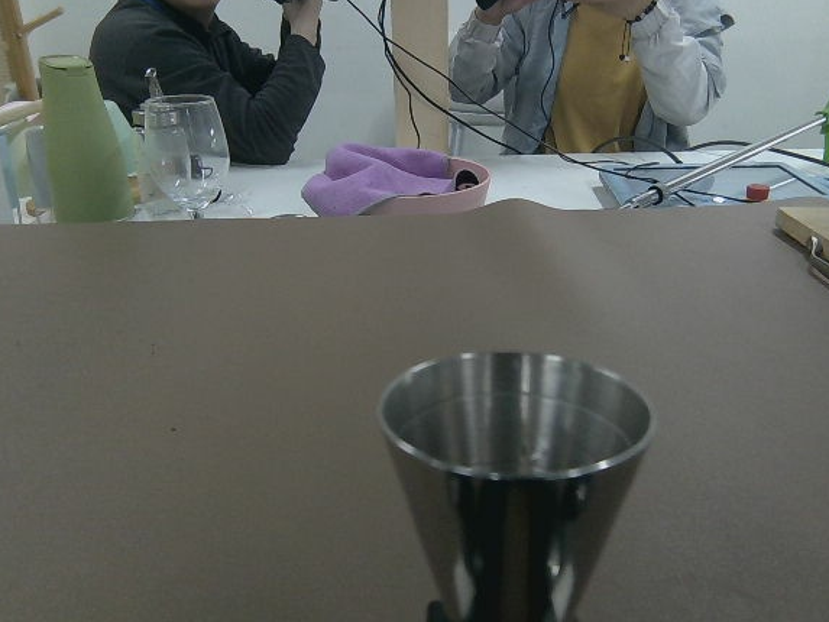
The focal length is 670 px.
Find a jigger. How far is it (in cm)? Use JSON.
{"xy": [517, 447], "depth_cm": 18.4}
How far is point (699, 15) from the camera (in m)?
1.359
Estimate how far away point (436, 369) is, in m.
0.188
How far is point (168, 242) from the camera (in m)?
0.543
